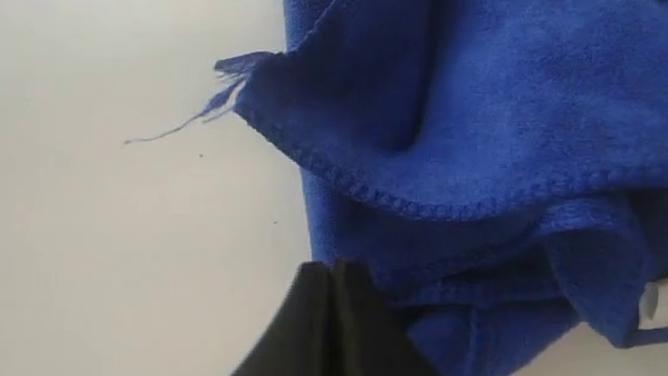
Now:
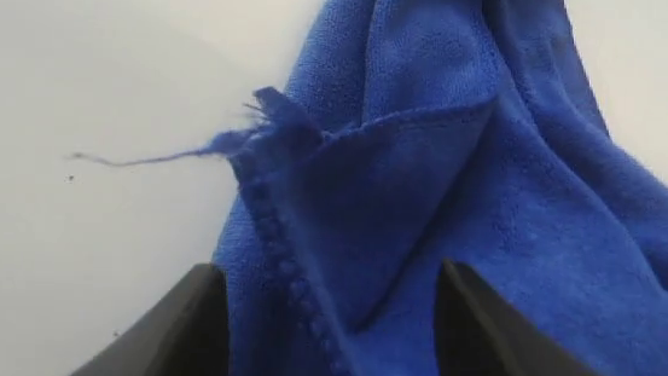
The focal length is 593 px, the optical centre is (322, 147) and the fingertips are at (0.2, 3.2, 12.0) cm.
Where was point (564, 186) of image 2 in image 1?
out of view
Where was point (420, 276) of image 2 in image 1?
[441, 82]
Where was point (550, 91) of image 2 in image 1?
out of view
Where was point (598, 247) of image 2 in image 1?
out of view
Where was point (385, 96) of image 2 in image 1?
out of view
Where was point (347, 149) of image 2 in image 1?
[313, 48]
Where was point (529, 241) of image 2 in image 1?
[502, 10]
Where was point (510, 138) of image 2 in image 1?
out of view
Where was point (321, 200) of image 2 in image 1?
[318, 90]
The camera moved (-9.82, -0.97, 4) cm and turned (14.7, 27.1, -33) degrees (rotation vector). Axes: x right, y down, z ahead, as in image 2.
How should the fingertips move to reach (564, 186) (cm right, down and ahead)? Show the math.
Match in image 1: out of view, so can't triangulate
Estimated depth ≈ 19.4 cm
Right of the camera = (x - centre x) · depth / focal length = (564 - 322) · 19.4 / 593 = 7.9 cm
Down from the camera = (y - centre y) · depth / focal length = (186 - 147) · 19.4 / 593 = 1.3 cm
Offset = (right, down, depth) - fingertips = (7.9, 1.3, 19.4) - (0.2, 3.2, 12.0) = (7.7, -1.9, 7.4) cm
Between the fingers? no
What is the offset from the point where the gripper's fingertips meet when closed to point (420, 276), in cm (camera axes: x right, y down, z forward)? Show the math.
Match in image 1: (441, 82)
Lens distortion: small
Without the rotation = (441, 82) rotated by (-14.7, -27.1, 33) degrees = (141, 225)
Parallax in x = 141 - 420 = -279 px
Pixels from centre = 141 - 322 = -181 px
Depth = (focal length · move right - pixels from centre · move ahead) / parallax = (593 · (-9.82) - (-181) · 4) / (-279) = (-5823.26 - (-724)) / (-279) = -5099.26 / (-279) = 18.3 cm
Right of the camera = (x - centre x) · depth / focal length = (420 - 322) · 18.3 / 593 = 3.0 cm
Down from the camera = (y - centre y) · depth / focal length = (276 - 147) · 18.3 / 593 = 4.0 cm
Offset = (right, down, depth) - fingertips = (3.0, 4.0, 18.3) - (0.2, 3.2, 12.0) = (2.8, 0.8, 6.3) cm
Between the fingers? no
